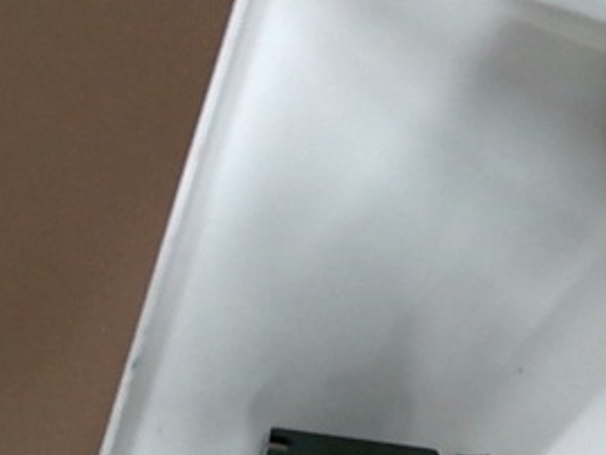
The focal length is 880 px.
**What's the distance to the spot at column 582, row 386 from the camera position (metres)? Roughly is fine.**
Maybe 0.16 metres.

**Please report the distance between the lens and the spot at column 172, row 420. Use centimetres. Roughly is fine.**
The camera is 16 centimetres from the spot at column 172, row 420.

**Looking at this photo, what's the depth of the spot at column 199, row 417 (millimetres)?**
Somewhere near 162 millimetres.

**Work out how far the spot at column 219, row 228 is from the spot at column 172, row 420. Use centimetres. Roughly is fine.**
About 4 centimetres apart.

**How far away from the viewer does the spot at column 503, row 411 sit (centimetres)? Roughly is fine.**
It's about 16 centimetres away.

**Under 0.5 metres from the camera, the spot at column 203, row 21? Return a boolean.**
True

